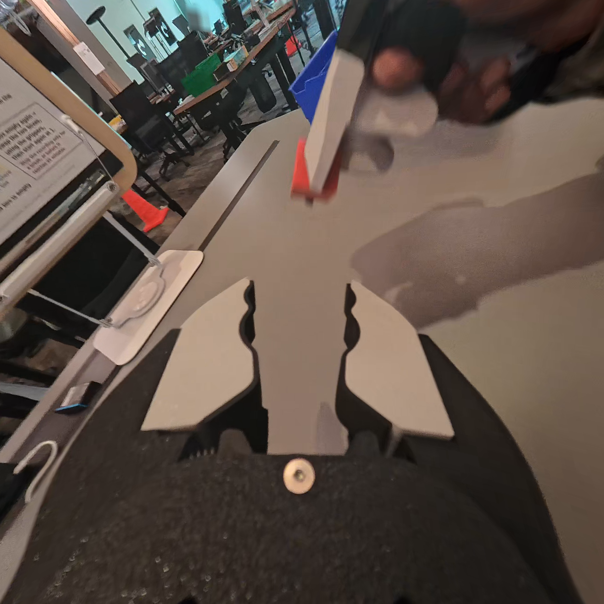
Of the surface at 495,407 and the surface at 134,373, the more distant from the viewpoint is the surface at 495,407.
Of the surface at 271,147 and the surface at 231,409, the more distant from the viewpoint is the surface at 271,147.
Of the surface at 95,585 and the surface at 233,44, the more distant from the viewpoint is the surface at 233,44.
